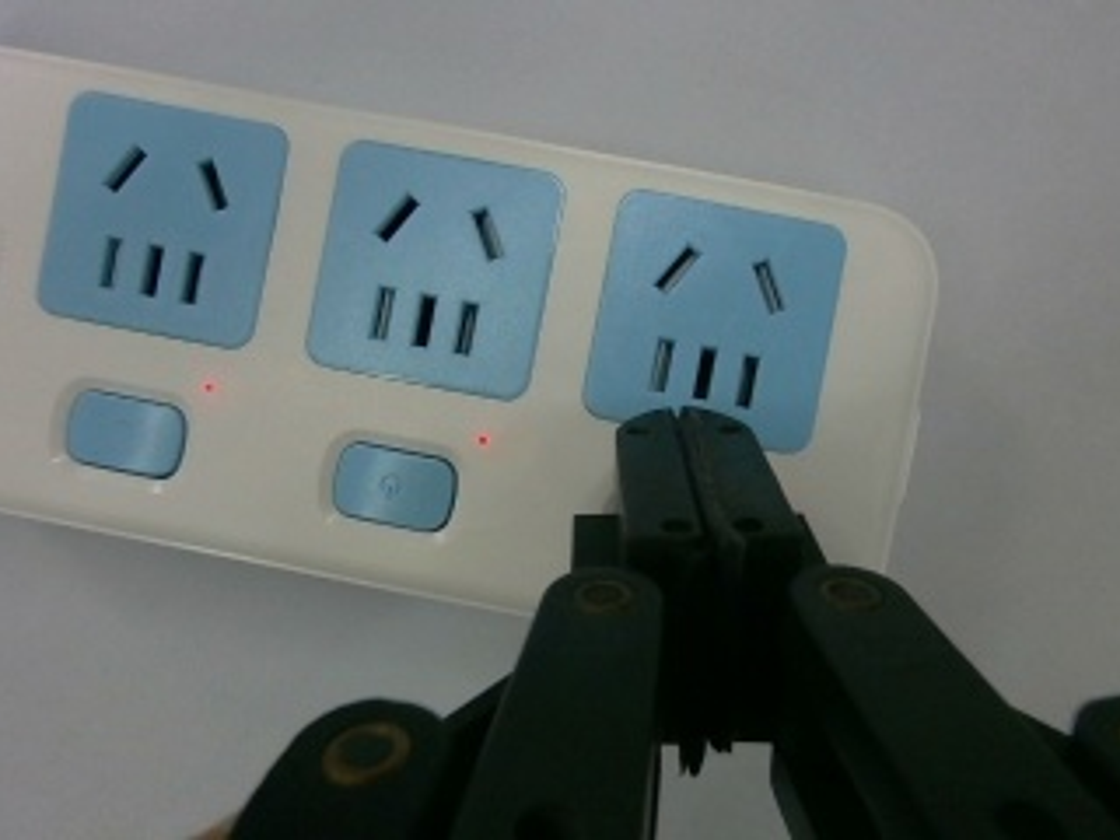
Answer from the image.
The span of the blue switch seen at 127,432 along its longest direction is 18 mm.
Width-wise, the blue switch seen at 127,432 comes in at 12 mm.
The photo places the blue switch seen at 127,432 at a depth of 114 mm.
